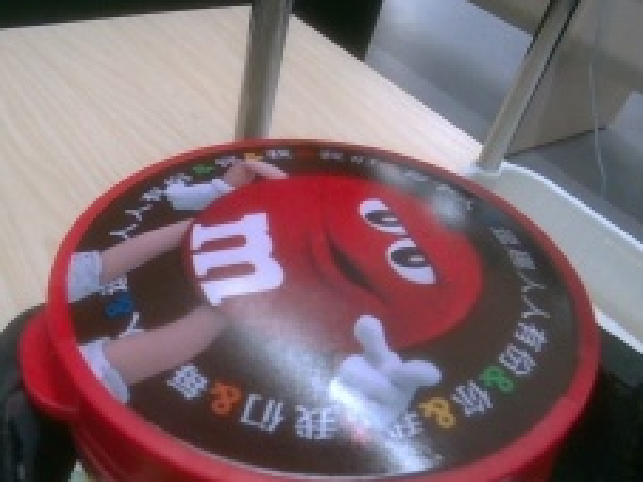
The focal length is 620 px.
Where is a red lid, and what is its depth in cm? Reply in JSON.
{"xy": [310, 341], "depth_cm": 7.0}
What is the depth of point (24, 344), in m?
0.080
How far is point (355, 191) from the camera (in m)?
0.092
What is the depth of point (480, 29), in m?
2.429
